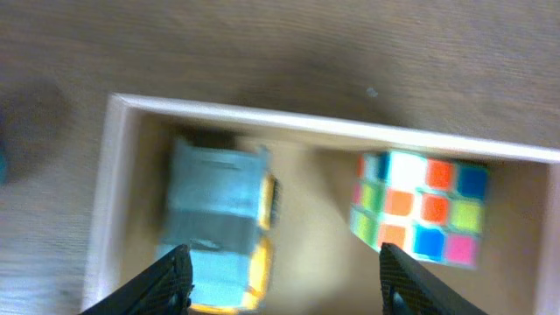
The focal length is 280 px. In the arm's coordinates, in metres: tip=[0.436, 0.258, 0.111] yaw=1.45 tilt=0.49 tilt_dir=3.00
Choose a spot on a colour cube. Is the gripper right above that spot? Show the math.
Colour cube: pixel (418, 192)
Where the gripper would land: (276, 213)
Offset right in the image ≈ 0.077 m
Offset up in the image ≈ 0.018 m
Image right, in the arm's axes = (cos(yaw), sin(yaw)) = (cos(1.45), sin(1.45)) = (0.121, 0.993)
Image up, in the arm's axes = (-sin(yaw), cos(yaw)) = (-0.993, 0.121)
Move = offset right × image right + offset up × image up = 0.077 × (0.121, 0.993) + 0.018 × (-0.993, 0.121) = (-0.009, 0.079) m
Goal = tip + move = (0.436, 0.258) + (-0.009, 0.079) = (0.427, 0.337) m
Length of the move = √((-0.009)² + 0.079²) = 0.080 m
Lined up (within 0.02 m)? 0.080 ≥ 0.02, so no
